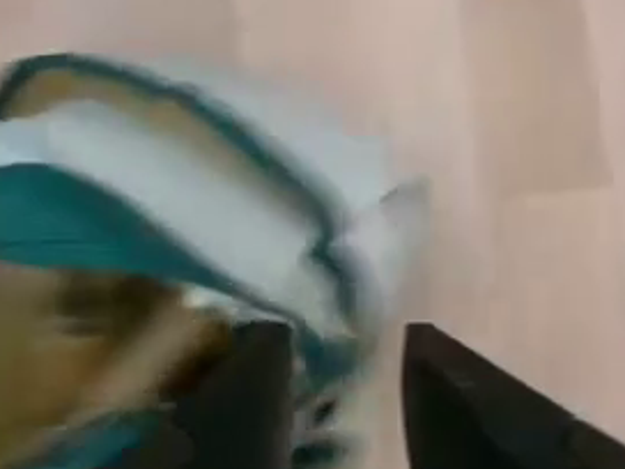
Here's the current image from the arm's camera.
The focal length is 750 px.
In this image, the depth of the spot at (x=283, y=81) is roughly 12.3 inches.
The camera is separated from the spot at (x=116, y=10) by 12.8 inches.
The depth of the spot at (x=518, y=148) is 11.7 inches.
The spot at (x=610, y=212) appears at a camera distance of 11.4 inches.
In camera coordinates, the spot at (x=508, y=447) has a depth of 2.7 inches.
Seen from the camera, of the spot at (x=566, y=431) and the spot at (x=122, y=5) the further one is the spot at (x=122, y=5).
